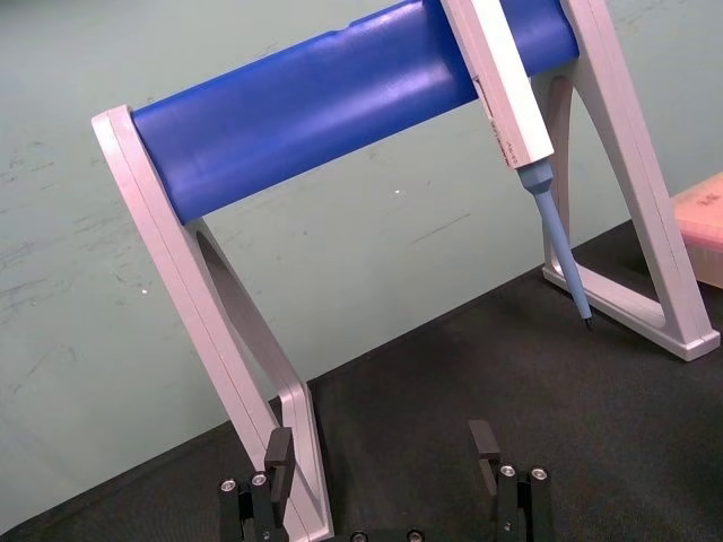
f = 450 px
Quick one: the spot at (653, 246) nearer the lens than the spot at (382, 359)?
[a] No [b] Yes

[b]

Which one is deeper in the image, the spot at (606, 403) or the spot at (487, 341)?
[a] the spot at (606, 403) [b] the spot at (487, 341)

[b]

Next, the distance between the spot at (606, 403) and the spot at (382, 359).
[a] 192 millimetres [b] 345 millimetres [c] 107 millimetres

[a]

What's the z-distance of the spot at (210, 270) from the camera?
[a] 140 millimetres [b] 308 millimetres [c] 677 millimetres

[b]

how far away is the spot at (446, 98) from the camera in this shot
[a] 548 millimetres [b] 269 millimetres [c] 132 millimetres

[b]

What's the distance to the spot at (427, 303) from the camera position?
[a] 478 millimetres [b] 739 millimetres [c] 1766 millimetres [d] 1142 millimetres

[b]

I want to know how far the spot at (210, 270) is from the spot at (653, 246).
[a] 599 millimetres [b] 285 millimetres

[b]

